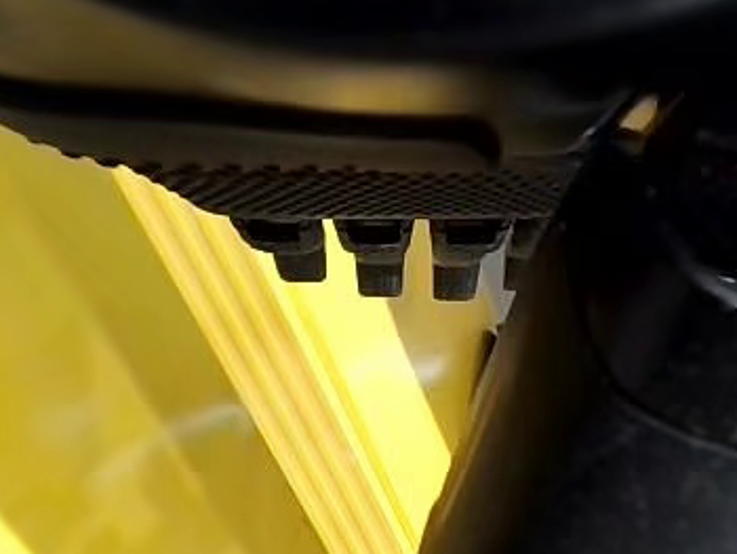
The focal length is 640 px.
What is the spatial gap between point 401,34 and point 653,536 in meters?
0.05

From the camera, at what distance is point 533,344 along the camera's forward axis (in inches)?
2.59

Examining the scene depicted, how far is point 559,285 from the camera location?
0.06m

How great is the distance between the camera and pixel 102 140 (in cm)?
7.4

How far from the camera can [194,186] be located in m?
0.09

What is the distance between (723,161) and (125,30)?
51 millimetres

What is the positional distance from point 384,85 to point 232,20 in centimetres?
1.3

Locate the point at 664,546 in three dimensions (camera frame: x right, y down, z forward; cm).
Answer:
(3.0, 2.7, 6.0)

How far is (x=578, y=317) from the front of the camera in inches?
2.38

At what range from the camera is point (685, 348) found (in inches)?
2.13

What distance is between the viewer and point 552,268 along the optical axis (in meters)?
0.07

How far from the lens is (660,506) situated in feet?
0.19

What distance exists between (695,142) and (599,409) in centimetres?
2.6

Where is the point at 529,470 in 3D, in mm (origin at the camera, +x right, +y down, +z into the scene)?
(17, 21, 65)

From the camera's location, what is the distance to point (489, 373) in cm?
8.2

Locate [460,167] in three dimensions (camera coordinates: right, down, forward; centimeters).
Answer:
(1.0, -1.2, 7.0)
